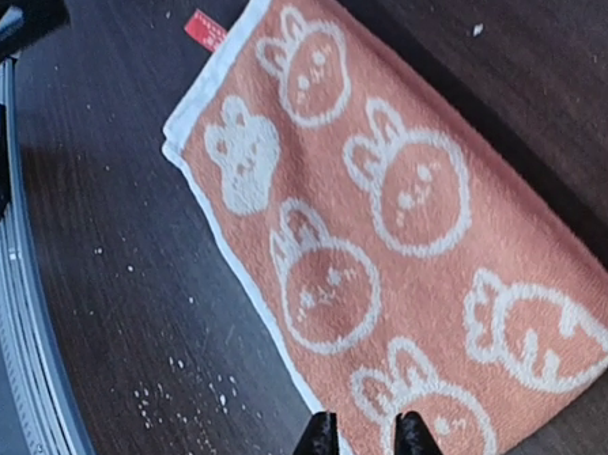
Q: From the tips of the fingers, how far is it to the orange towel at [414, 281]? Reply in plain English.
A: The fingertips are 3.4 inches from the orange towel.
